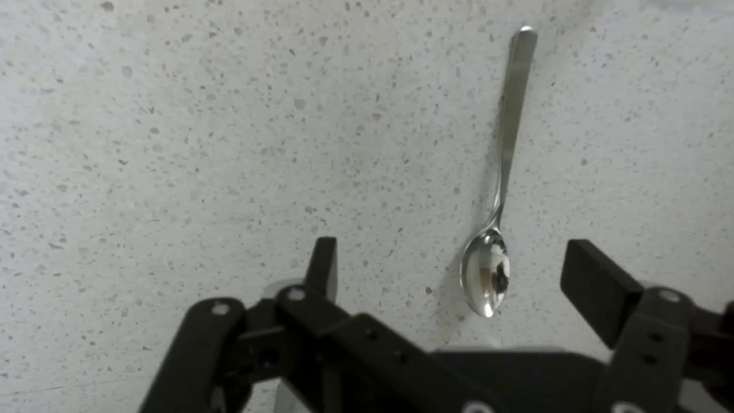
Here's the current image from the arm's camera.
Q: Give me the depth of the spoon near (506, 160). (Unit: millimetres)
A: 239
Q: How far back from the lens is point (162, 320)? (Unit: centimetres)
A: 23.0
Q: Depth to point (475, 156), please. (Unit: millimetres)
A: 235
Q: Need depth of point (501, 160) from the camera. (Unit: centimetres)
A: 23.9
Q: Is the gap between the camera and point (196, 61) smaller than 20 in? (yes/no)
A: yes
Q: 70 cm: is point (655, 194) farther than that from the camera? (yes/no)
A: no
